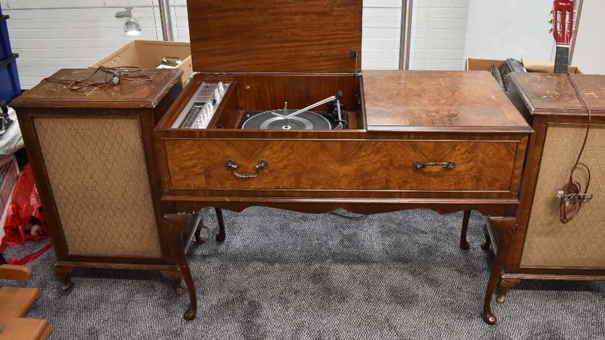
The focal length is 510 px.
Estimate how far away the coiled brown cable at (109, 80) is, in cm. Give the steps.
Opposite edges: (44, 80), (141, 68)
Physical size ≈ 31.2 cm
Size in pixels = √((141 − 44)² + (80 − 68)²) = 98 px
Distance = focal length × physical size / size in pixels = 510 × 31.2 / 98 = 162.4 cm
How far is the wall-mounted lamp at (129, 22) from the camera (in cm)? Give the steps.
Opposite edges: (122, 10), (134, 35)
Physical size ≈ 14.5 cm
Size in pixels = √((134 − 122)² + (35 − 10)²) = 28 px
Distance = focal length × physical size / size in pixels = 510 × 14.5 / 28 = 264.1 cm
